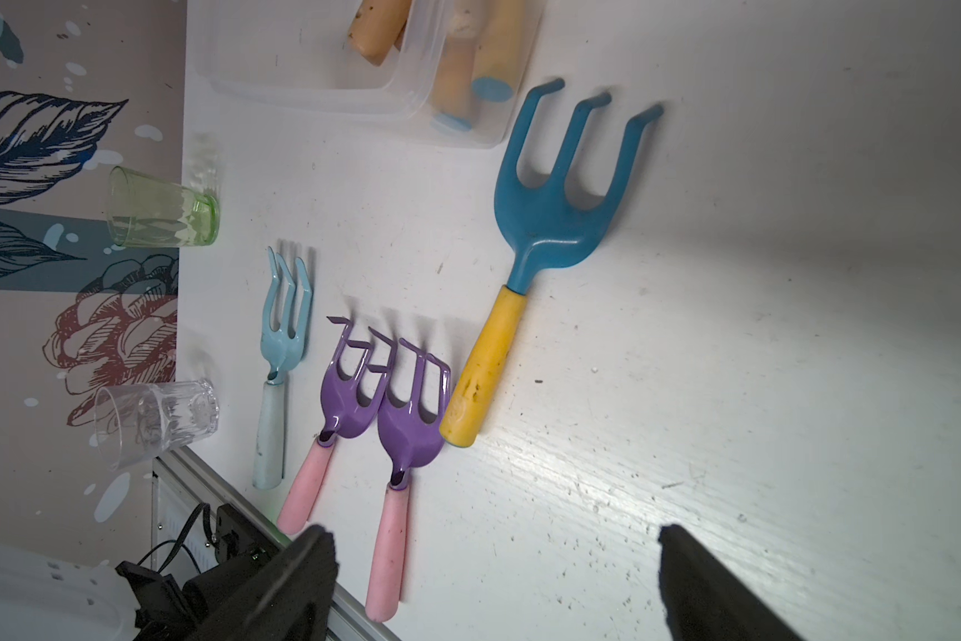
Question: Does the pale blue fork appear on the left or right relative to the tool tip?
1: right
2: left
Answer: 2: left

Question: What is the remaining forward travel for the fingers to reach the pale blue fork?
1: 212.4 cm
2: 25.2 cm
3: 51.3 cm
4: 104.4 cm
Answer: 2: 25.2 cm

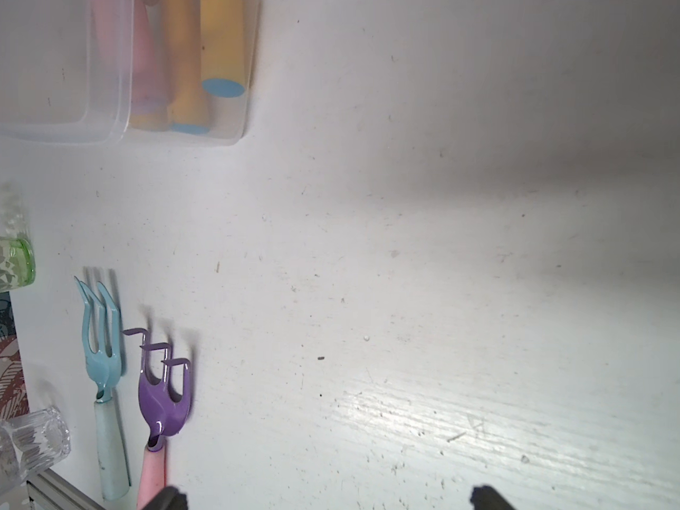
Question: Does the pale blue fork appear on the left or right relative to the tool tip?
1: right
2: left
Answer: 2: left

Question: What is the remaining forward travel for the fingers to reach the pale blue fork?
1: 45.7 cm
2: 23.3 cm
3: 89.3 cm
4: 174.9 cm
Answer: 2: 23.3 cm

